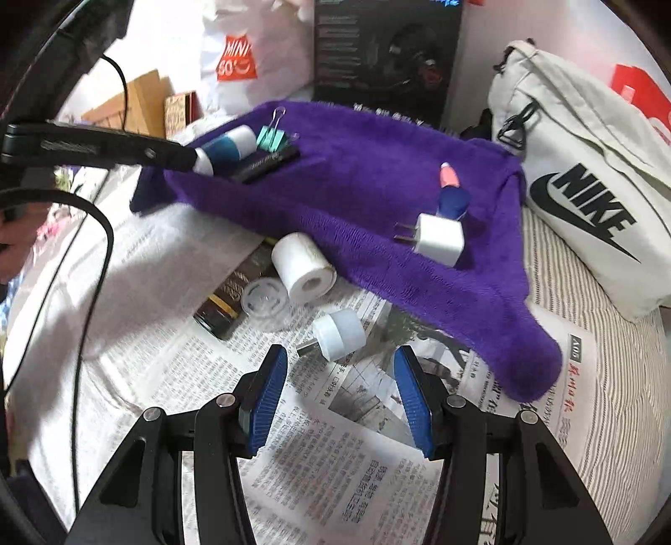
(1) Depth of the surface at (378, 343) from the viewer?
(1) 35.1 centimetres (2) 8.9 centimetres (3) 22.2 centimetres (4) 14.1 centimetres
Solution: (4) 14.1 centimetres
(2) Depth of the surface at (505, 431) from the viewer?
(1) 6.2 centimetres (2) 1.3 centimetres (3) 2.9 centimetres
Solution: (1) 6.2 centimetres
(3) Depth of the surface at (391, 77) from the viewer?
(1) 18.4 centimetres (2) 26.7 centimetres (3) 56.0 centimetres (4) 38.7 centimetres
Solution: (2) 26.7 centimetres
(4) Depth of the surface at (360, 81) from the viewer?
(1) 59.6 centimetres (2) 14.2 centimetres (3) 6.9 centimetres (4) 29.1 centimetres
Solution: (4) 29.1 centimetres
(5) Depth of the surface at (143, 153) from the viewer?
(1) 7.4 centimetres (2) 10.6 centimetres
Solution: (2) 10.6 centimetres
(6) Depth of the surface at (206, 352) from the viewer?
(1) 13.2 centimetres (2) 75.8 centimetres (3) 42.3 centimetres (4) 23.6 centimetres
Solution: (1) 13.2 centimetres
